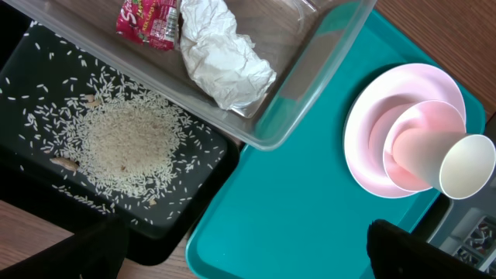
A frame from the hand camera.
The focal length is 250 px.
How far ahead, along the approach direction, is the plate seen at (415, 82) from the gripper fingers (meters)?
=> 0.259 meters in the pointing direction.
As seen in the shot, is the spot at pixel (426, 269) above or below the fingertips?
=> In the shot, the spot at pixel (426, 269) is below the fingertips.
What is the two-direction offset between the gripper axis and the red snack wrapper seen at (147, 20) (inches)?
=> Move 4.1 inches to the left and 2.7 inches up.
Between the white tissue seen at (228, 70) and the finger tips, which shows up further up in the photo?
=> The white tissue seen at (228, 70) is further up in the photo.
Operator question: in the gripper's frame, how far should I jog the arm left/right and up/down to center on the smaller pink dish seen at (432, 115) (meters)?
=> The in-plane displacement from the gripper axis to the smaller pink dish seen at (432, 115) amounts to 0.245 meters to the right and 0.045 meters down.
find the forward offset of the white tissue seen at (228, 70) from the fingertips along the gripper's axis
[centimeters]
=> About 18.9 centimeters along the axis.
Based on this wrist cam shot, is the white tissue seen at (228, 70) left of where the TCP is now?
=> Yes
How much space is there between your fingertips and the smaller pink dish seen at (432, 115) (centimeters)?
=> That's about 34.7 centimeters.
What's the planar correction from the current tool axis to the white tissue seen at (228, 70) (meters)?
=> In the gripper frame, pointing the fingers straight at the white tissue seen at (228, 70) calls for a shift of 0.021 meters to the left and 0.023 meters up.
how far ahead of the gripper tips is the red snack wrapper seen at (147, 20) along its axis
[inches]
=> Approx. 8.4 inches.
